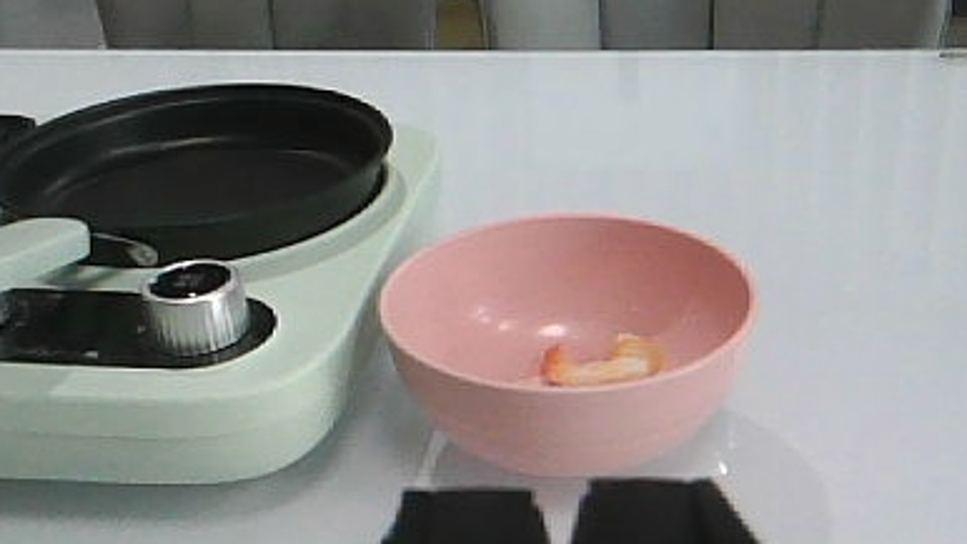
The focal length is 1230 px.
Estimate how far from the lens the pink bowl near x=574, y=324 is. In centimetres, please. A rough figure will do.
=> 48 cm
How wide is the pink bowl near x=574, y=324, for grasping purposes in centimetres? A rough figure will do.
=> 11 cm
